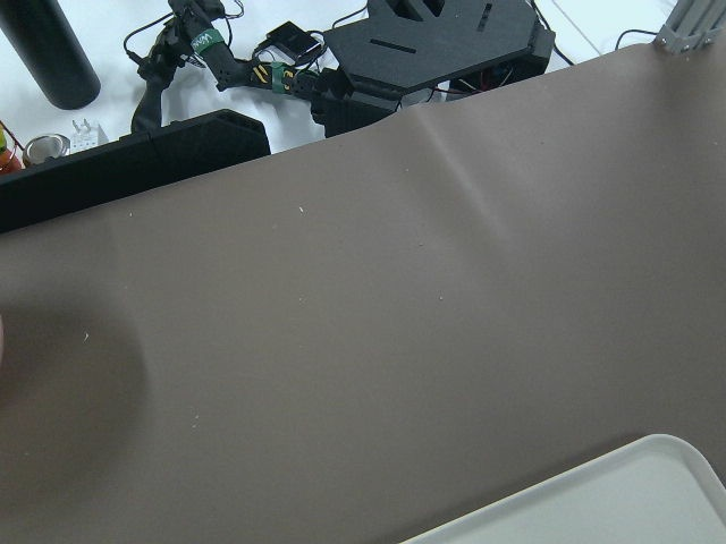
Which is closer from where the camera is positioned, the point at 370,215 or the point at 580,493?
the point at 580,493

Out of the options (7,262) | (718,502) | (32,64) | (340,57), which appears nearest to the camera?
(718,502)

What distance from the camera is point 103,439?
1.329 feet

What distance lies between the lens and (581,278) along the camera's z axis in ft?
1.57

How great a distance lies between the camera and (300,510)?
38.4 centimetres

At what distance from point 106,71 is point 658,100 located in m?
0.71

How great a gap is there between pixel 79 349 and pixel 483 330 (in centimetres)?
33.9

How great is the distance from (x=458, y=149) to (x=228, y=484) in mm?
381

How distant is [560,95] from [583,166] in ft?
0.33

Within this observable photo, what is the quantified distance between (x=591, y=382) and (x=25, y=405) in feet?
1.49

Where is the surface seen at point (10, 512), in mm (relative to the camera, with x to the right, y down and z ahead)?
(-256, 173, 380)

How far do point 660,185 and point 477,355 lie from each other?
271mm

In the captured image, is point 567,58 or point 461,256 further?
point 567,58

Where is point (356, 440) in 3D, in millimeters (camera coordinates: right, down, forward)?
(-5, 128, 408)

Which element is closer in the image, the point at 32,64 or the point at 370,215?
the point at 370,215

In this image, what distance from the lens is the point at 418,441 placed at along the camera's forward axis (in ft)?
1.34

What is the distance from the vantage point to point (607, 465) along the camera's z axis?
398 millimetres

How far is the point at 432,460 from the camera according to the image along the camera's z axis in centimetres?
40.2

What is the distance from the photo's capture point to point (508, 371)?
0.44 meters

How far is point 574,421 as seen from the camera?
418mm

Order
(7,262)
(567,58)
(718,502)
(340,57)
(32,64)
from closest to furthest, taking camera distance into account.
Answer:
(718,502) < (7,262) < (340,57) < (32,64) < (567,58)

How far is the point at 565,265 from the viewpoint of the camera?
0.48 meters

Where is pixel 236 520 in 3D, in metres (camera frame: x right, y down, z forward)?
(-0.092, 0.177, 0.380)
